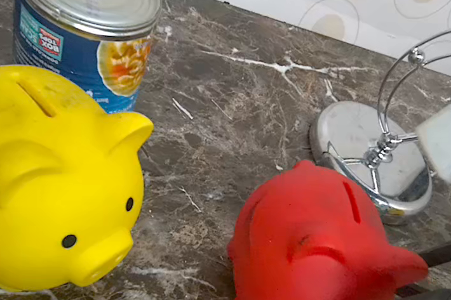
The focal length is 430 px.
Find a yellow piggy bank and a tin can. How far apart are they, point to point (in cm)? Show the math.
Yellow piggy bank: pixel (26, 164), depth: about 17.5 cm
Tin can: pixel (86, 11), depth: about 24.0 cm
Gap across the image: about 8.5 cm
Depth gap = 24.0 - 17.5 = 6.5 cm
Straight-line distance = sqrt(gap across the image^2 + depth gap^2) = sqrt(8.5^2 + 6.5^2) = 10.7 cm
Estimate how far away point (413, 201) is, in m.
0.434
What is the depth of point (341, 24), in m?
0.636
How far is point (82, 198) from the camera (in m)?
0.200
